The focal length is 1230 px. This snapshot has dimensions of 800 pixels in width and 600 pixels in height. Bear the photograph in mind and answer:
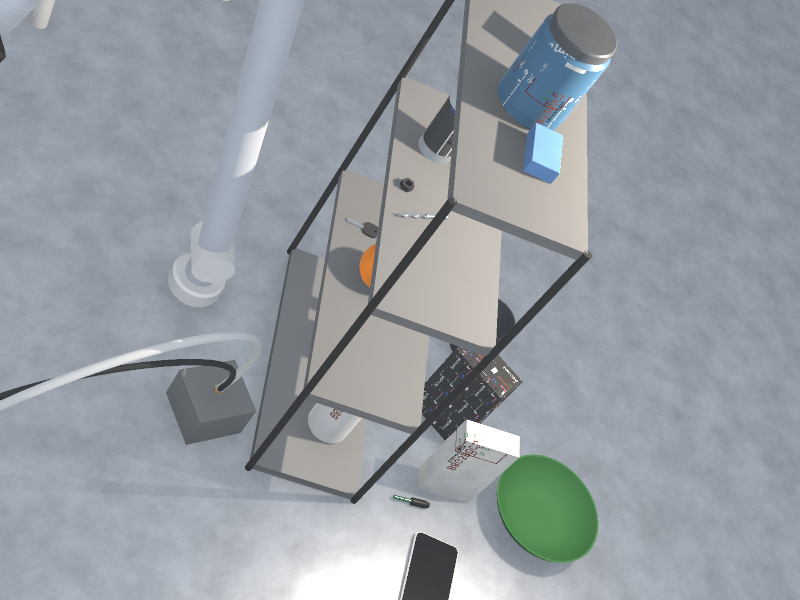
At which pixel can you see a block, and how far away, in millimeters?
(543, 153), 1381 millimeters

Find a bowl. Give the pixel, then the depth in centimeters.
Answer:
(547, 509), 196.9 centimeters

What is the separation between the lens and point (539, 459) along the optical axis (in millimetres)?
1971

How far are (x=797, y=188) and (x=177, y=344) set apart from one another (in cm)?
177.6

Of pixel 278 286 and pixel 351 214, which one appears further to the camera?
pixel 278 286

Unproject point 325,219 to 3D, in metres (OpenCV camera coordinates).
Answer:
(-0.128, -0.138, 2.110)

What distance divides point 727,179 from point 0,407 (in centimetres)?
176.0

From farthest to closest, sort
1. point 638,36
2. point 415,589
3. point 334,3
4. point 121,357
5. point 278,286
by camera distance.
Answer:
point 638,36 → point 334,3 → point 278,286 → point 415,589 → point 121,357

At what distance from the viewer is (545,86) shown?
1372mm

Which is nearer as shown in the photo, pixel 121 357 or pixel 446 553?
pixel 121 357

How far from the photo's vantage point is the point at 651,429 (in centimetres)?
217.4

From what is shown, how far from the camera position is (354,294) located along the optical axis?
5.714 ft

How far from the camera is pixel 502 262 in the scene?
2.242m

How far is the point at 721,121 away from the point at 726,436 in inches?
34.49

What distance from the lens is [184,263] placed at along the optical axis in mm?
1884

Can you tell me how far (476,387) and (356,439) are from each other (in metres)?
0.198

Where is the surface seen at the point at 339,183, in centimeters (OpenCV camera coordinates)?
(-9.1, -17.6, 185.8)

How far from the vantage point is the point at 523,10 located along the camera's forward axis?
1.555 metres

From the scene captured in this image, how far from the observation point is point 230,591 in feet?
5.449
